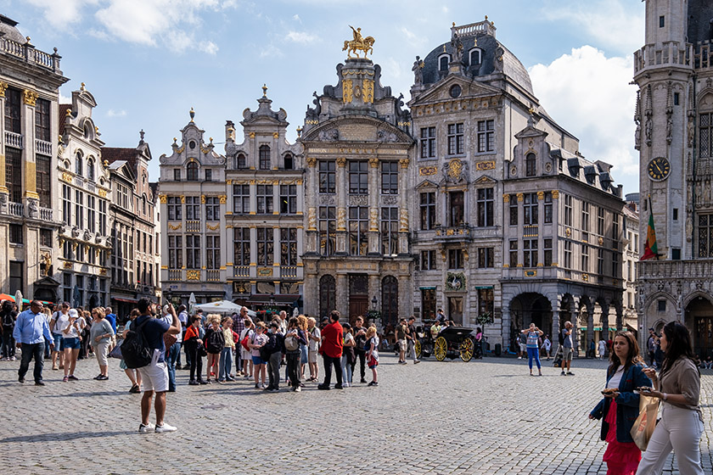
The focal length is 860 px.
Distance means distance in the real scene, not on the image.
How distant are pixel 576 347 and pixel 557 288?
6026mm

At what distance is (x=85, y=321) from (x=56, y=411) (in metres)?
14.0

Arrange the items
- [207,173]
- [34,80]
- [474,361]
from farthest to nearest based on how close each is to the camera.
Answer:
[207,173]
[34,80]
[474,361]

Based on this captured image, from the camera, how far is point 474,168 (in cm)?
5156

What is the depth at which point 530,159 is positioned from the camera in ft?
165

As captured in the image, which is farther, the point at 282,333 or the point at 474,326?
the point at 474,326

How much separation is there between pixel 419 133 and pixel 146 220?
28163 mm

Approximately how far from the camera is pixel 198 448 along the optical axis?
38.6ft

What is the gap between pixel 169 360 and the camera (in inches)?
771

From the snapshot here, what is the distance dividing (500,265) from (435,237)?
4304 millimetres

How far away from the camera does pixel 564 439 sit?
13.2m

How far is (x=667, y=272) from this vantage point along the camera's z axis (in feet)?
141

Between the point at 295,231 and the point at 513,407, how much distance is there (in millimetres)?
38261

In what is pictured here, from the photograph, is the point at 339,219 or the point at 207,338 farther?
the point at 339,219

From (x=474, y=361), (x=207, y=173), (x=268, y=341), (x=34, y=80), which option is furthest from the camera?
(x=207, y=173)

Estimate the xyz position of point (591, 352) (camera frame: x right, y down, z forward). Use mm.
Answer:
(13694, 6711, 50469)

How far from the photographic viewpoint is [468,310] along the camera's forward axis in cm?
5138

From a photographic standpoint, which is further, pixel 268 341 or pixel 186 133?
pixel 186 133

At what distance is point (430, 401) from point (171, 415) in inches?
222

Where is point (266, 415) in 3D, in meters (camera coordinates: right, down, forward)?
(-1.62, 3.19, 15.53)

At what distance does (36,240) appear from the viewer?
4672 centimetres

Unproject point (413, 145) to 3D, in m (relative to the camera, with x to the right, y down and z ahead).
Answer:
(3.53, -5.67, 53.25)

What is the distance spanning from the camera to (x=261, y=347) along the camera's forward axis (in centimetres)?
2050
